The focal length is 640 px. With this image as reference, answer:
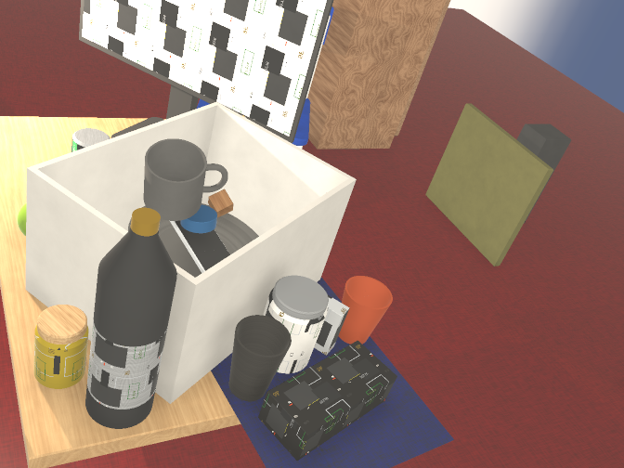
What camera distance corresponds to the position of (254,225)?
1.203 metres

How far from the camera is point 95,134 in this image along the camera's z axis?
114.3 cm

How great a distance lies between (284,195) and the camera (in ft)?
3.733

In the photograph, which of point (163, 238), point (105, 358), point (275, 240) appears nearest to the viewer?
point (105, 358)

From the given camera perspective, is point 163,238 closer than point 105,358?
No

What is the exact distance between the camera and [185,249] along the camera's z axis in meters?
1.038

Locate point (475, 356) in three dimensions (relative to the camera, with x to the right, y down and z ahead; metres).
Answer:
(0.608, 0.454, 2.416)

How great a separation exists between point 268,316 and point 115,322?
0.880 feet

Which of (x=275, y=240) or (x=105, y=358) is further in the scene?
(x=275, y=240)

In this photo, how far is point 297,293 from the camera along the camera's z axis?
92.8cm

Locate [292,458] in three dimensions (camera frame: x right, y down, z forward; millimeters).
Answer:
(-27, 299, 859)

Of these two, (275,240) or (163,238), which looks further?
(163,238)

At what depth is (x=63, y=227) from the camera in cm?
85.0

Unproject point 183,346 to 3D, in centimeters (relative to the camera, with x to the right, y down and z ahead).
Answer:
(-16.4, 14.3, 81.2)

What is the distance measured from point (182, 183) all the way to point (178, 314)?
211 mm

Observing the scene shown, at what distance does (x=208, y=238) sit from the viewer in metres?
1.028

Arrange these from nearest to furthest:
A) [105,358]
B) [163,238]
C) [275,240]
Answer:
[105,358] → [275,240] → [163,238]

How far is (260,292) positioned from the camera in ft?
3.116

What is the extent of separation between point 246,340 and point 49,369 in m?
0.265

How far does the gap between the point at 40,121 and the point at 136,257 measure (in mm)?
824

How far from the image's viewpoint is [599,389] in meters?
2.453

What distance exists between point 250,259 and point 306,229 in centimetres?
15.4

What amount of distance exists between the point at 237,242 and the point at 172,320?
31.9 cm
